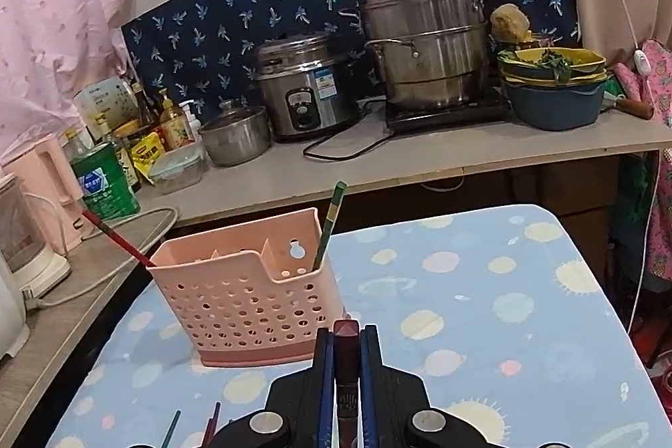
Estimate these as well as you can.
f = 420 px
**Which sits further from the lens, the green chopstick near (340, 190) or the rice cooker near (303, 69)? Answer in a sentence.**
It would be the rice cooker.

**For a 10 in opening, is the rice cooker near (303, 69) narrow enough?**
Yep

